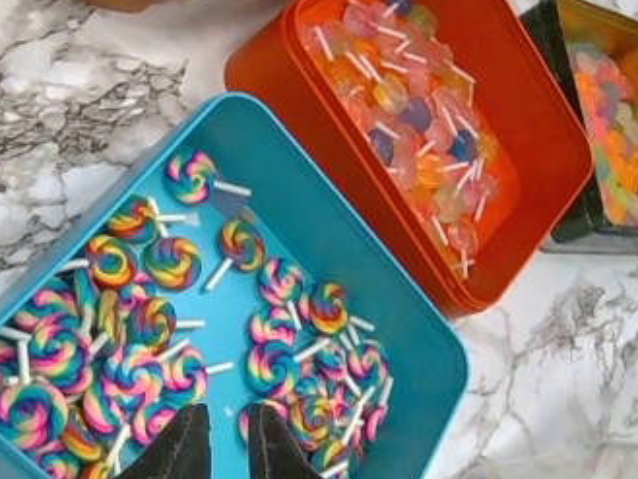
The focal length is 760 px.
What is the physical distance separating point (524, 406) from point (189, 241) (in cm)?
25.8

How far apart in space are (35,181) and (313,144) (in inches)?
5.42

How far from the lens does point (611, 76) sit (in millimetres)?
652

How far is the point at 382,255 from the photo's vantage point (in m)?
0.362

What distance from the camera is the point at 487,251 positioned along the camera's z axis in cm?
48.8

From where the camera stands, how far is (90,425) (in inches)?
11.09

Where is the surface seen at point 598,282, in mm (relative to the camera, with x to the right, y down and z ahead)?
(208, 33, 584)

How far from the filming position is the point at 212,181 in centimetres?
36.8

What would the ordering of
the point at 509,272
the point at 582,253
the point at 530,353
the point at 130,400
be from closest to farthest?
the point at 130,400 < the point at 509,272 < the point at 530,353 < the point at 582,253

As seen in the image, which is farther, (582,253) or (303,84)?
(582,253)

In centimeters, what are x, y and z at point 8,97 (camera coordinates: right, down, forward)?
(-13.4, -6.1, 32.7)

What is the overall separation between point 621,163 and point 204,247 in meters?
0.396

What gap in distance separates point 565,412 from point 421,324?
0.188 m

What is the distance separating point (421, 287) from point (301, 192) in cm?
8.7

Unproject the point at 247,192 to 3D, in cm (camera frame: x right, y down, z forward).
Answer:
(-3.5, -2.2, 37.5)

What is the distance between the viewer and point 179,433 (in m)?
0.120

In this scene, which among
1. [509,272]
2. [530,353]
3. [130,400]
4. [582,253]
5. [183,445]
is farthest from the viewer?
[582,253]

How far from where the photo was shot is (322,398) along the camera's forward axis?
1.184 feet

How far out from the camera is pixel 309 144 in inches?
15.36

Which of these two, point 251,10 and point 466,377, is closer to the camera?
point 466,377

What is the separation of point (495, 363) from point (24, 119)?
0.313 meters

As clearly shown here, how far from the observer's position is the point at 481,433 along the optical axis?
1.497ft

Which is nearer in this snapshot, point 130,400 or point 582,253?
point 130,400
